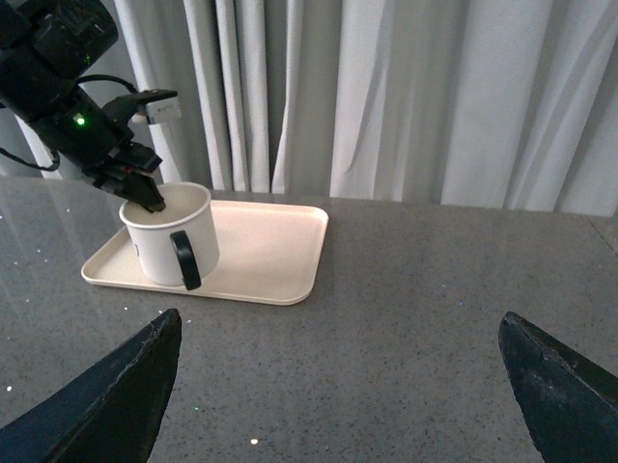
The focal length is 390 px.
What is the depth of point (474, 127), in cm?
56.4
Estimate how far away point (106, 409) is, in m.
0.07
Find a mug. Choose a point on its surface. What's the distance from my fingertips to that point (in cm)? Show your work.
Where the fingertips would meet: at (339, 322), depth ≈ 10.0 cm
Mug: at (175, 238), depth ≈ 40.0 cm
Forward = object depth - fingertip depth = 40.0 - 10.0 = 30.0 cm
Right of the fingertips ≈ -14.7 cm
Down from the fingertips ≈ -2.0 cm
Distance = sqrt(forward^2 + right^2 + down^2) = sqrt(30.0^2 + (-14.7)^2 + (-2.0)^2) = 33.5 cm
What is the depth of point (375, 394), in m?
0.35
